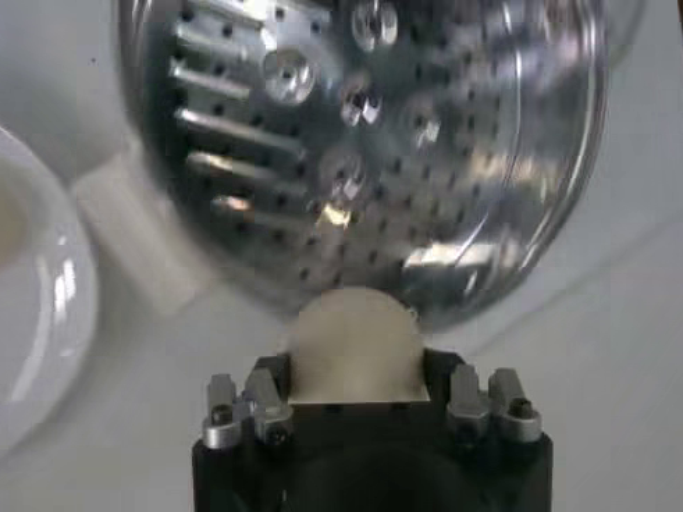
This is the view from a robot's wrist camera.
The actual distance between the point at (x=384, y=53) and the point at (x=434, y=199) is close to 4.3 in.
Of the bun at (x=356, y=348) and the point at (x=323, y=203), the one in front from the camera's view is the bun at (x=356, y=348).
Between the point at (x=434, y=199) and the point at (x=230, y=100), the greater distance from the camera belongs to the point at (x=434, y=199).
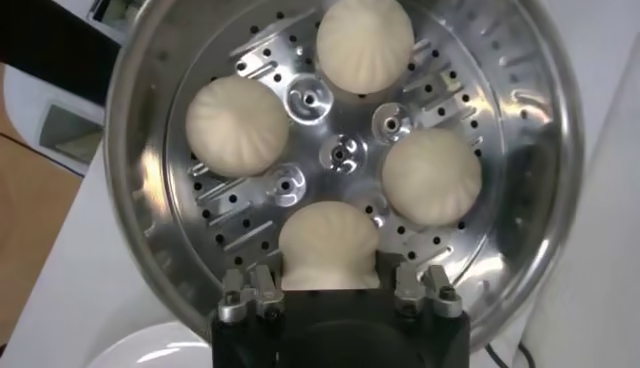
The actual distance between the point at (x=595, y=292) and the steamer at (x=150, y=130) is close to 21.7 in.
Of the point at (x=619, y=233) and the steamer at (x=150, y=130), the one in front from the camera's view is the steamer at (x=150, y=130).
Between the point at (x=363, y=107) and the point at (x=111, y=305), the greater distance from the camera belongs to the point at (x=111, y=305).
